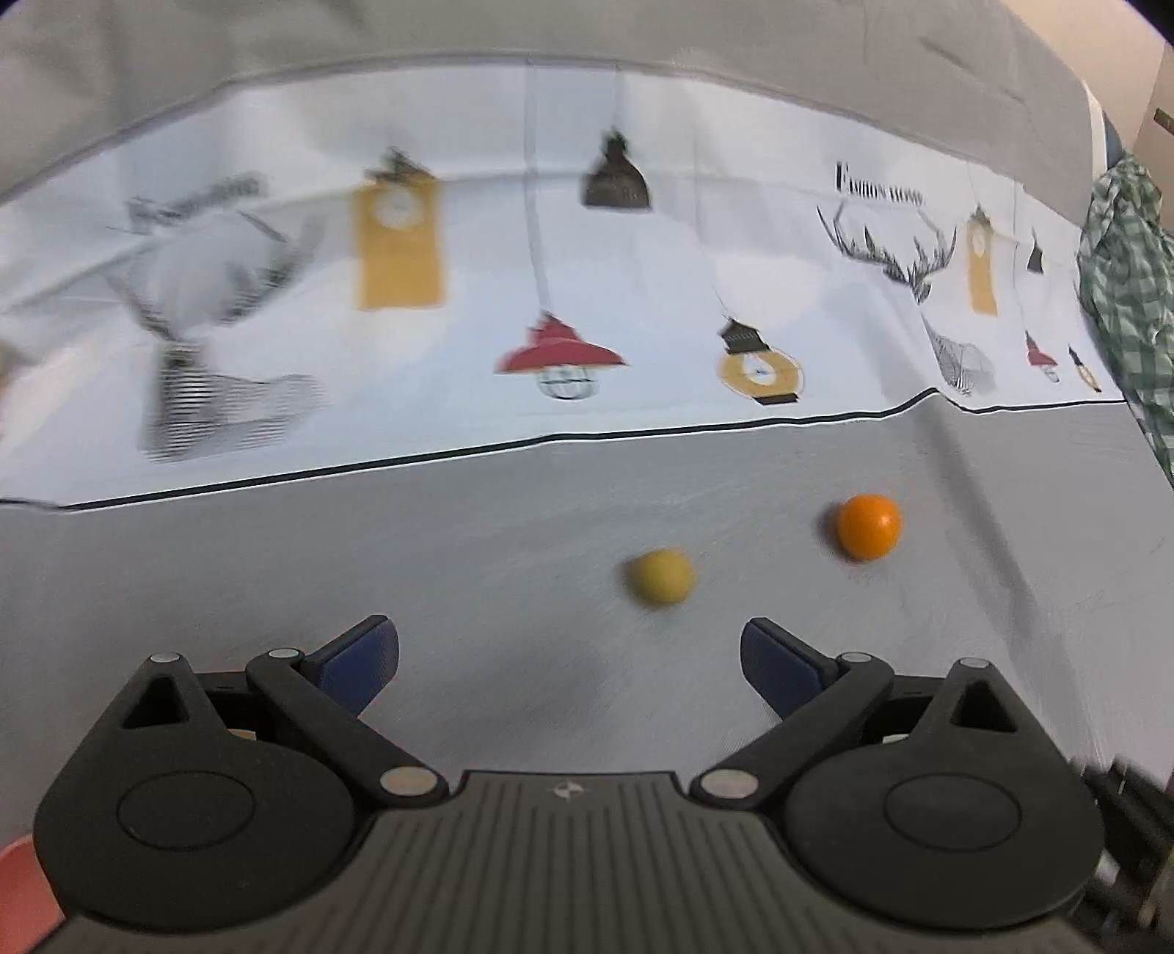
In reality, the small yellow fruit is 1.3in wide.
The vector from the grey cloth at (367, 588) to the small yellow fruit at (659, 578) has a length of 5.3in.
